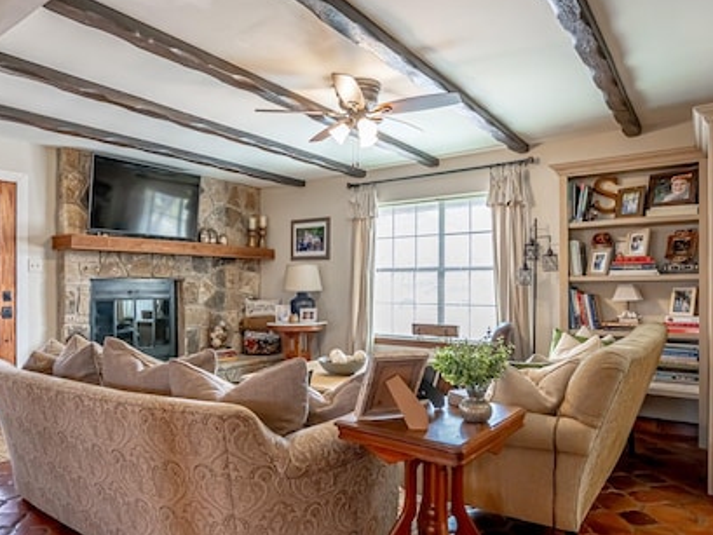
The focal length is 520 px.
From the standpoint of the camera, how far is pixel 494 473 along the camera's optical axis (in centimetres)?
227

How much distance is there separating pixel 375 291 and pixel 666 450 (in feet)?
9.58

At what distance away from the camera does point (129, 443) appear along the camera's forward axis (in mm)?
1881

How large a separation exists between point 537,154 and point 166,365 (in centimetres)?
382

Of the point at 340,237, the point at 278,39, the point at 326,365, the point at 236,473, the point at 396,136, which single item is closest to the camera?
the point at 236,473

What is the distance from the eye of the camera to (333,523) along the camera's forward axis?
1932 millimetres

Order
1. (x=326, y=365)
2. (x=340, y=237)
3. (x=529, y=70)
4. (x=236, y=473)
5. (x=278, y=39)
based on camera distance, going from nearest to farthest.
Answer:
(x=236, y=473)
(x=278, y=39)
(x=529, y=70)
(x=326, y=365)
(x=340, y=237)

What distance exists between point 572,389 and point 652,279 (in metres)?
2.25

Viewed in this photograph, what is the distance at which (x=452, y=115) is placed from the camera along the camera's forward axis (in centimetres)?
400

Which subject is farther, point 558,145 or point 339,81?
point 558,145

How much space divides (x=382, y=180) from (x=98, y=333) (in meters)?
3.27

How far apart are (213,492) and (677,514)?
2452 millimetres

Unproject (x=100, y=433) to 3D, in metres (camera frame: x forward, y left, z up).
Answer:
(1.97, 1.01, -0.65)

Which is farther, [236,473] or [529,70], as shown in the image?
[529,70]

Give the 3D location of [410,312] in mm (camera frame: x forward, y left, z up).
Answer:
(5499, -553, -477)

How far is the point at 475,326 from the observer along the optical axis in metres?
5.09

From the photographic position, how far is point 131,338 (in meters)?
5.19

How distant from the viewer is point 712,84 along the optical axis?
3464mm

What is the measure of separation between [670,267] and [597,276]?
48cm

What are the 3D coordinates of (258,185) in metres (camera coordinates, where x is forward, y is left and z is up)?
(6.45, 1.23, 1.02)

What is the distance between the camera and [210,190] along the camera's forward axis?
5.92m

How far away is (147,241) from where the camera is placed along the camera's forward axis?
198 inches

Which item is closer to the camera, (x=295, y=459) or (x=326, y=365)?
(x=295, y=459)
